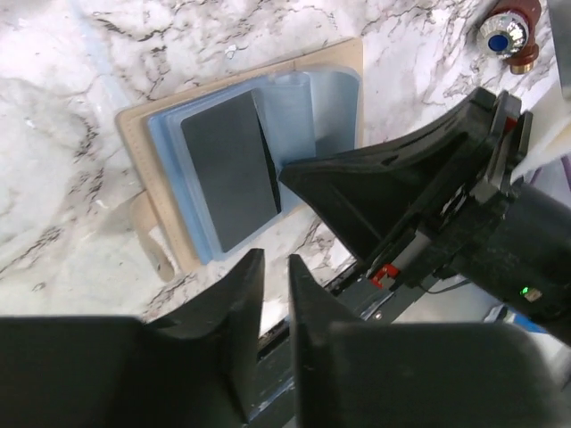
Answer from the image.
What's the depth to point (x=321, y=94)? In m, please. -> 0.207 m
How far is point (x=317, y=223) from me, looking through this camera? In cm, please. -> 28.2 cm
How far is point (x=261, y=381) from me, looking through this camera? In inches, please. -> 13.0 in
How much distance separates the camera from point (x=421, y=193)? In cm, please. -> 16.8 cm
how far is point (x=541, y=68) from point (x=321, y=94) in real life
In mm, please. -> 369 mm
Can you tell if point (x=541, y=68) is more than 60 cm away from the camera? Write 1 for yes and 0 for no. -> 0
